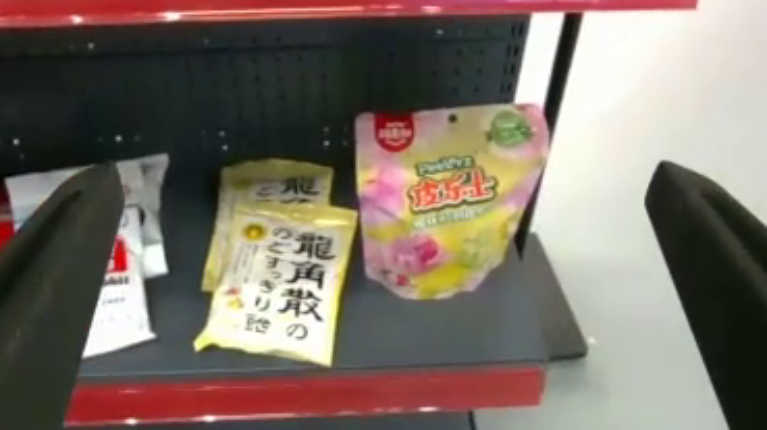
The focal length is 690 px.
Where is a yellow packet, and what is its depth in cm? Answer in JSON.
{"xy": [281, 285], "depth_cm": 67.0}
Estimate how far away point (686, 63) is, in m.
1.84
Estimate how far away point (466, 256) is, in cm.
66.3
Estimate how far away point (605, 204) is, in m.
1.50
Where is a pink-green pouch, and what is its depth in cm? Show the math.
Position in the image: (452, 200)
Endpoints: (359, 209), (533, 197)
Apparent size = sqrt((533 - 359)**2 + (209 - 197)**2) = 174 px
Real size ~ 16.3 cm
Distance = focal length * real size / apparent size = 690 * 16.3 / 174 = 64.6 cm
